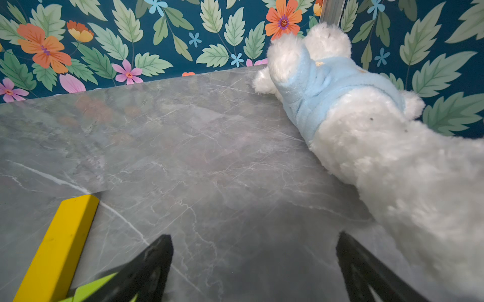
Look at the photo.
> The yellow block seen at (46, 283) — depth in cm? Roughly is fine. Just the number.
14
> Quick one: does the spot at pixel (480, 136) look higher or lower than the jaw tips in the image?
higher
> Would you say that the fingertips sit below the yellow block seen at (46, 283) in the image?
no
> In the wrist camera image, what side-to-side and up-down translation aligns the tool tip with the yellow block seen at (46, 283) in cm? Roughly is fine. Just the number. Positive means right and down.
-16, 7
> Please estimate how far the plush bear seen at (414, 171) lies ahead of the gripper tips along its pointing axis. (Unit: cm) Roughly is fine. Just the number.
2
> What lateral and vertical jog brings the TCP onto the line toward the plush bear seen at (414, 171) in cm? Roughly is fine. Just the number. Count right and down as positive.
10, -3
